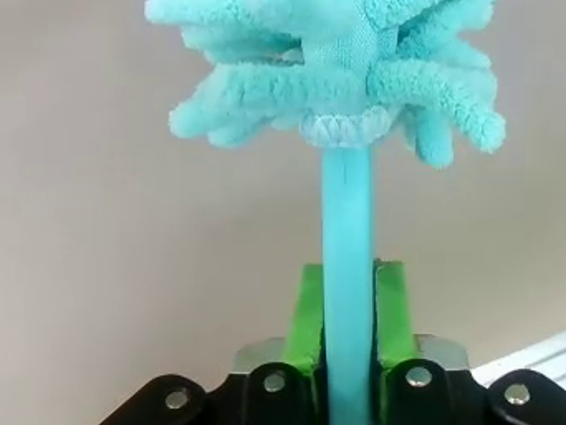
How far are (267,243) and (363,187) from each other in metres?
0.282

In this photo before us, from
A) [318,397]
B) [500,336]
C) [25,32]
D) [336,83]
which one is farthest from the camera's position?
[500,336]

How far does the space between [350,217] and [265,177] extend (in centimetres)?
27.1

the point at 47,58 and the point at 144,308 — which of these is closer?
the point at 47,58

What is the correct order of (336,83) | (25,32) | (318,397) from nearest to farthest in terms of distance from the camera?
(336,83) < (318,397) < (25,32)

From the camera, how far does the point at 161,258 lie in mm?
397

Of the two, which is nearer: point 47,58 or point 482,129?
point 482,129

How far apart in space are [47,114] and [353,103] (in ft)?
1.081

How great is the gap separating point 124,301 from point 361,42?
1.133ft

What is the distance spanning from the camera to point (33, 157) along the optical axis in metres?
0.384

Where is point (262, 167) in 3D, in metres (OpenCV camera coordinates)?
(-0.013, -0.028, 0.382)

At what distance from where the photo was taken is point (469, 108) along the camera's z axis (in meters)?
0.101

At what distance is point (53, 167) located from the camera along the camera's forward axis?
1.265 feet

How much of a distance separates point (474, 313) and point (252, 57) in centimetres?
34.4

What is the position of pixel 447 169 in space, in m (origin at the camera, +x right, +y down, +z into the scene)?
(0.107, -0.027, 0.380)

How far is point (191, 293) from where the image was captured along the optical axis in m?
0.402

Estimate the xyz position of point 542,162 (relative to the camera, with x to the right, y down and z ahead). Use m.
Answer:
(0.174, -0.031, 0.378)

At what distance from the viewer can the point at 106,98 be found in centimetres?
37.5

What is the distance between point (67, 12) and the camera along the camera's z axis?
1.190 ft

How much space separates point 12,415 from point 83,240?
16.8 centimetres

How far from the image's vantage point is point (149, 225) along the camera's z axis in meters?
0.392

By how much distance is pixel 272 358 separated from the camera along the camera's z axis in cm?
12.4

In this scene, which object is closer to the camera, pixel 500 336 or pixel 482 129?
pixel 482 129
